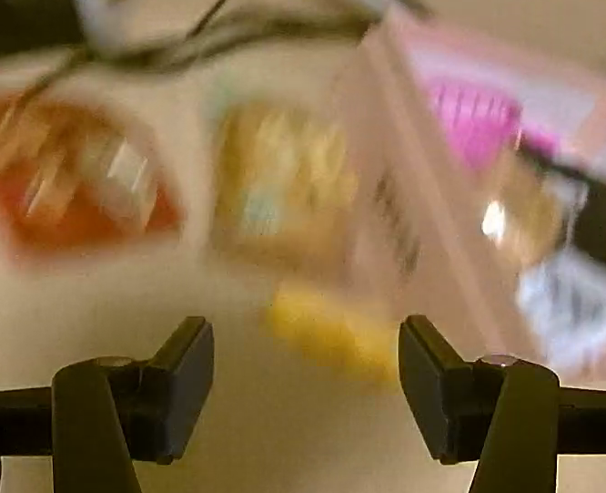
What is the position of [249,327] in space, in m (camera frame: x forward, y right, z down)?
(0.257, -0.020, 0.030)

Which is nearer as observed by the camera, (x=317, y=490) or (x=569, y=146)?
(x=317, y=490)

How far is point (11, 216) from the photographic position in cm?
22.6

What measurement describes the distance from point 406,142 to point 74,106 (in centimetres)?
13.9

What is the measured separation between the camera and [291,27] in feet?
1.223

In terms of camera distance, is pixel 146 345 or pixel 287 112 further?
pixel 287 112

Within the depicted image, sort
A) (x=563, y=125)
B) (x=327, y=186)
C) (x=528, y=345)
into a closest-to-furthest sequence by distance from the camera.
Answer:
(x=528, y=345) < (x=327, y=186) < (x=563, y=125)

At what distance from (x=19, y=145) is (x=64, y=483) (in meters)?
0.195

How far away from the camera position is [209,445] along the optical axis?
0.727 ft

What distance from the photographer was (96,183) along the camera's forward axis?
245 mm

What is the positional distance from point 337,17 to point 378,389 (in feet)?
0.726

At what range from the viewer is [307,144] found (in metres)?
0.279

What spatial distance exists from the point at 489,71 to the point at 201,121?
0.156m

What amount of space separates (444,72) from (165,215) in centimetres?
17.0

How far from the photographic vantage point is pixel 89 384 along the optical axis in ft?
0.315

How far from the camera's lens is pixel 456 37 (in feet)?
1.078

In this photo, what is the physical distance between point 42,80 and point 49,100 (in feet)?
0.116

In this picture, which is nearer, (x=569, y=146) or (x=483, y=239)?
(x=483, y=239)

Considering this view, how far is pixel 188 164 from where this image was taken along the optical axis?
0.295 m

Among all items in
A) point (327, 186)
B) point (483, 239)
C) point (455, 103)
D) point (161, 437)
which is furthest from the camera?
point (455, 103)

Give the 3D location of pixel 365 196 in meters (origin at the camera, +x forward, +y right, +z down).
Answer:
(0.314, 0.028, -0.023)

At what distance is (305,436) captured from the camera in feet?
0.781

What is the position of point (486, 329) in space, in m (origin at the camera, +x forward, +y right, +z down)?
(0.235, 0.064, 0.030)
